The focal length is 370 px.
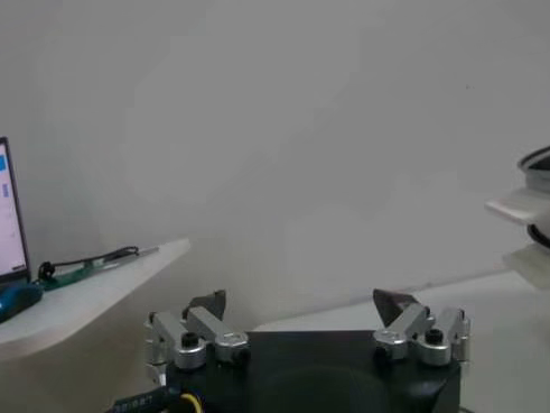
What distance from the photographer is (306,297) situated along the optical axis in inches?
27.68

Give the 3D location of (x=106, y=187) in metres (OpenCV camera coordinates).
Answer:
(-0.333, -0.036, 0.733)

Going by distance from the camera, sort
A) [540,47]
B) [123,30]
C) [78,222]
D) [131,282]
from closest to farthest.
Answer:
1. [131,282]
2. [540,47]
3. [123,30]
4. [78,222]

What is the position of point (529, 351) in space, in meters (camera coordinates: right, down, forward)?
(0.296, 0.169, 0.417)

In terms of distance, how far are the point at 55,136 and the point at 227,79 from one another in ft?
1.217

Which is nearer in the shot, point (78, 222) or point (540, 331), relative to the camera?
point (540, 331)

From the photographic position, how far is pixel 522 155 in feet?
1.956

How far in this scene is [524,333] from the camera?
451mm

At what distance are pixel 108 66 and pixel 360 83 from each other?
464 mm

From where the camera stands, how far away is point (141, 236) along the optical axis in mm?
738

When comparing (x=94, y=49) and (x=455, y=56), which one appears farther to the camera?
(x=94, y=49)

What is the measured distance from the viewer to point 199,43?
2.145 ft

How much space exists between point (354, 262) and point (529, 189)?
362 millimetres

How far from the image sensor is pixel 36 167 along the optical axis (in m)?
0.753

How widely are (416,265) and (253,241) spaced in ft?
0.988

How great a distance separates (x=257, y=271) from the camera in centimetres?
70.9

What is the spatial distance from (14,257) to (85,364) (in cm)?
32.6

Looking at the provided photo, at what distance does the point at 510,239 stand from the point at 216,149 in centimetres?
54.2

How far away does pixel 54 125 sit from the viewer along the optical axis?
0.729 meters

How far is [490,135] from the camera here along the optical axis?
0.599 meters

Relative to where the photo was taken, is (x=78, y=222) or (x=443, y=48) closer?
(x=443, y=48)

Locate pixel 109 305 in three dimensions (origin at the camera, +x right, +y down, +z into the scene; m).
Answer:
(-0.173, 0.103, 0.383)

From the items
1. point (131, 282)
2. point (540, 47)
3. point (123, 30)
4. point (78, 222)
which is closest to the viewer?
point (131, 282)
